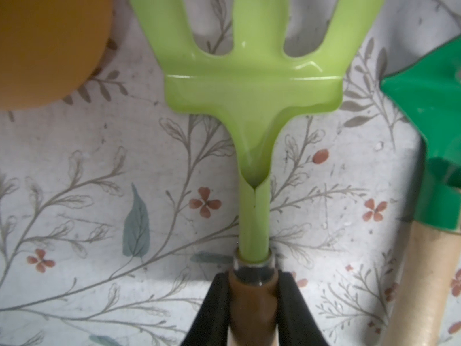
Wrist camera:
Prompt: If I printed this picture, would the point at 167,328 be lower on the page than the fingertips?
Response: Yes.

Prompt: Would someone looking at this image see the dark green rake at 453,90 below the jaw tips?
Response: No.

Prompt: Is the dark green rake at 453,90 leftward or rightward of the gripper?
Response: Right.

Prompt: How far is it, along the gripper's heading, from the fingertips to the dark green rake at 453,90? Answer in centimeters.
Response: 2.1 cm.

